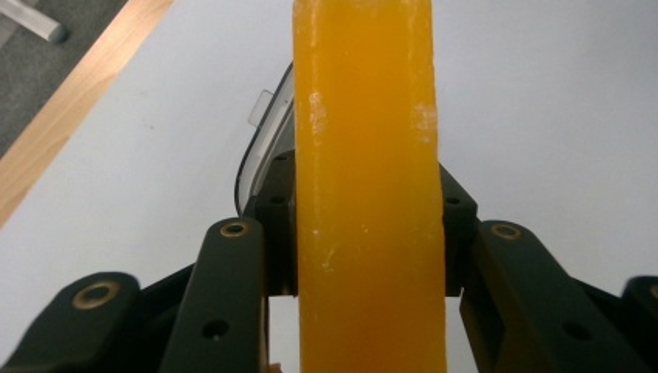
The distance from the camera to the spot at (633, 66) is 224 mm.
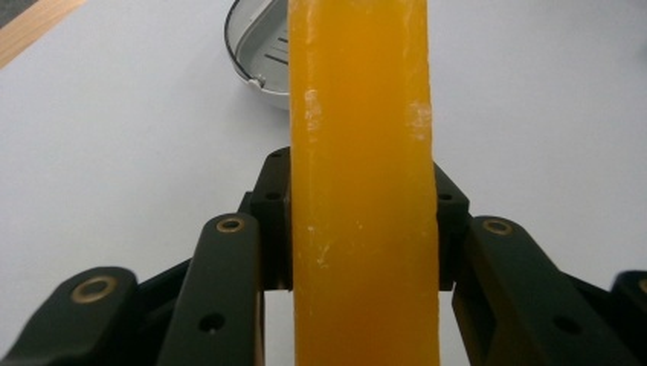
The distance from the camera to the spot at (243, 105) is 256 mm.
